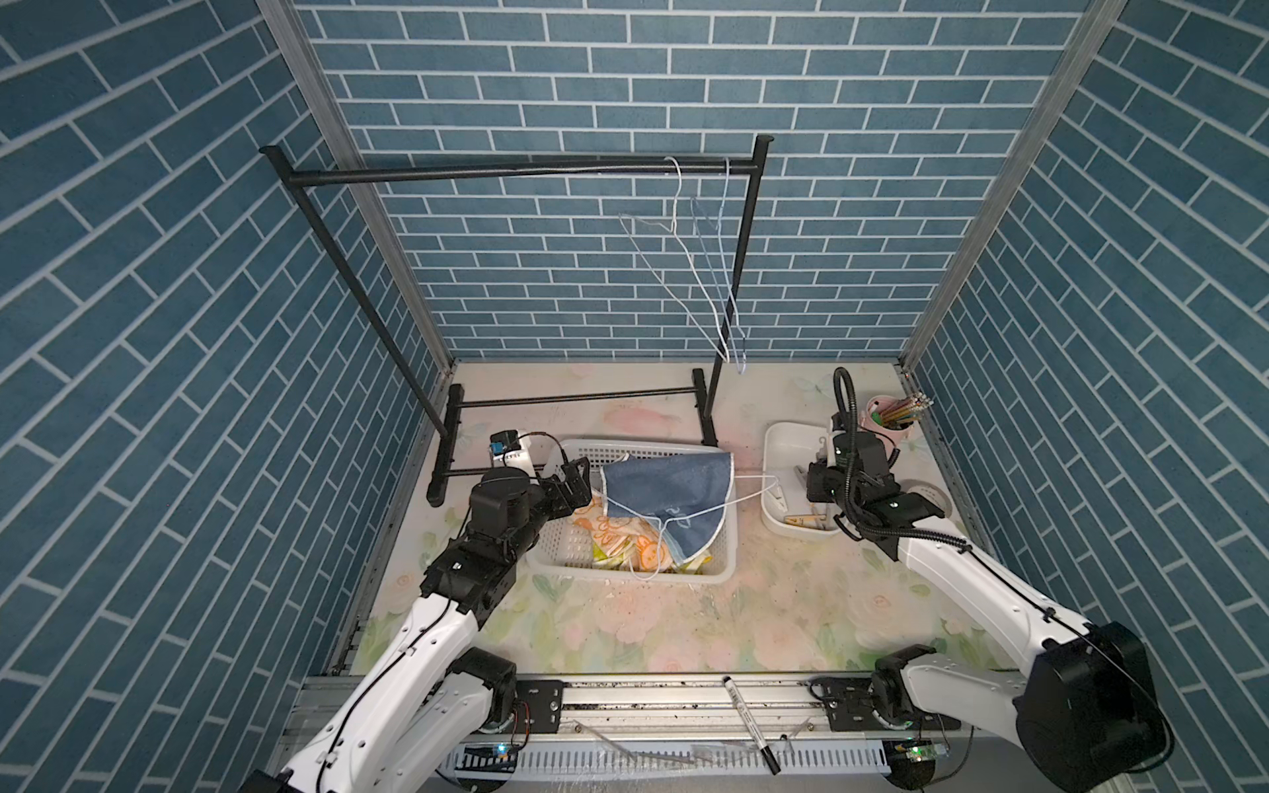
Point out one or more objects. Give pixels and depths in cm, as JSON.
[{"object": "blue bear towel", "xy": [688, 495], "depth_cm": 89.4}, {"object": "orange bunny towel", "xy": [642, 543], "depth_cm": 82.5}, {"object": "bundle of coloured pencils", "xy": [909, 409], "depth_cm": 93.3}, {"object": "black clothes rack frame", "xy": [448, 409], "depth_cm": 111.7}]
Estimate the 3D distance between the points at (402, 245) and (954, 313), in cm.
121.6
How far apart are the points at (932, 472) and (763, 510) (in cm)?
41.5
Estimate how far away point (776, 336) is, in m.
1.21
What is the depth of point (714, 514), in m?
0.86
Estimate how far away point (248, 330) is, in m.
0.66
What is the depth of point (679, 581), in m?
0.88
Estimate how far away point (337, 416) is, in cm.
85.5
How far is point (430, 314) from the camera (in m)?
1.15
